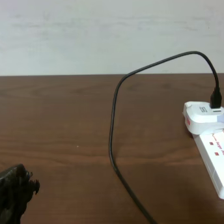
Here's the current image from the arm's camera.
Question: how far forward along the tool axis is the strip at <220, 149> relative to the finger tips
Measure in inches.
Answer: Looks like 7.2 inches.

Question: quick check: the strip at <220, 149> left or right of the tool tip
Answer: Confirmed: right.

